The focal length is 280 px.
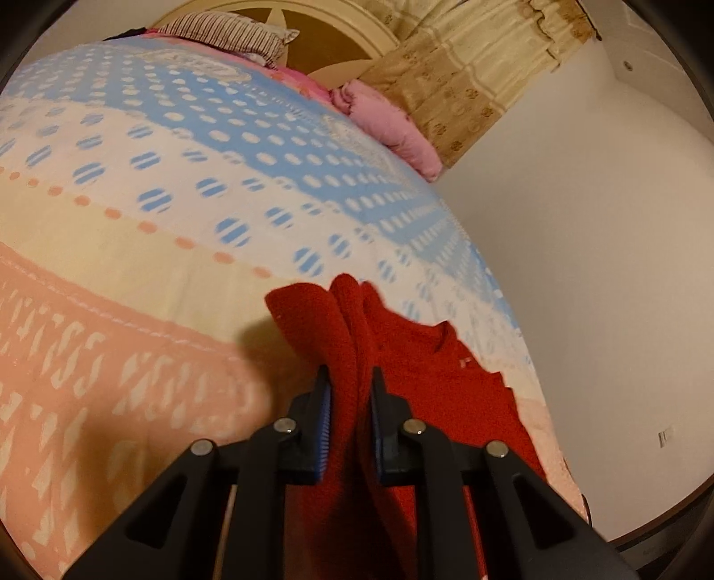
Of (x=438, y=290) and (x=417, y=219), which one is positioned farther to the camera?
(x=417, y=219)

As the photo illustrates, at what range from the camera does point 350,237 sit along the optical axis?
30.8 cm

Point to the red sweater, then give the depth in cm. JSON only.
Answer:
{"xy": [415, 366], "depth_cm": 23.6}

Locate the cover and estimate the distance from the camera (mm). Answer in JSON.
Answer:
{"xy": [134, 223], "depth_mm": 136}

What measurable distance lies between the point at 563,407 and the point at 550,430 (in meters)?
0.91

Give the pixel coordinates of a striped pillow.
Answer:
(232, 33)

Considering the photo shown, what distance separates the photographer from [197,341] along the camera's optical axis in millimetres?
136

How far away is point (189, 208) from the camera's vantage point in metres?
0.17

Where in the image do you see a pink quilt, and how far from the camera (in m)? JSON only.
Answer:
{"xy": [392, 125], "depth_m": 0.928}

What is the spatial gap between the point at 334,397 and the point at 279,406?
65 millimetres

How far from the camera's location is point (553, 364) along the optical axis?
1.18m

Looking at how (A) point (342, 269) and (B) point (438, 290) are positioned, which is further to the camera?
(B) point (438, 290)

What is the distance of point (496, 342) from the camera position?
46.4 centimetres

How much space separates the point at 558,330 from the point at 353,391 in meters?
1.62

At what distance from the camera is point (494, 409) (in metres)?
0.29

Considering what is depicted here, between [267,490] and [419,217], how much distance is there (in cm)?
62.0

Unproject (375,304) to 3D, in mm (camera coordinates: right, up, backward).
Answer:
(24, 3, -243)

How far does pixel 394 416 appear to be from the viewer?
0.08 meters

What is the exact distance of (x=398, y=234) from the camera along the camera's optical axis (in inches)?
16.65

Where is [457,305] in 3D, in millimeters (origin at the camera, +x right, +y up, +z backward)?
(174, 3, -420)

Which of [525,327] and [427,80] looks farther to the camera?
[525,327]

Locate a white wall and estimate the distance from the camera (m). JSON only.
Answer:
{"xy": [580, 267], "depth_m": 1.144}
